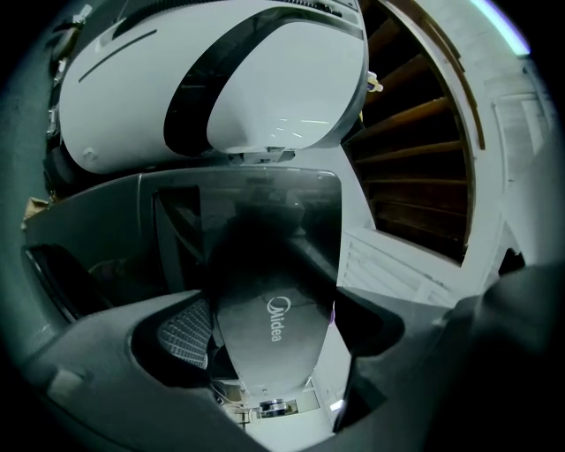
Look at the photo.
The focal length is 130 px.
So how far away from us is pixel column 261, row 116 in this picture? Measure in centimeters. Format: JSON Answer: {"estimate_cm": 22.6}
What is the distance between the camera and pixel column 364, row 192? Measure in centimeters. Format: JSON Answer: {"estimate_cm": 161.8}
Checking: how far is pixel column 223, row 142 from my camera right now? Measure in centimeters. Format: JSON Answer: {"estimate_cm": 28.9}
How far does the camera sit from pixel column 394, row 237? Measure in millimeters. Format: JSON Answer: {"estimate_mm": 1426}
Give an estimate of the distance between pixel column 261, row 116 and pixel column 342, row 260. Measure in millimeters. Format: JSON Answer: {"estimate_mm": 3065}
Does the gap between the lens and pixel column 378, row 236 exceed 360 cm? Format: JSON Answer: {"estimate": false}
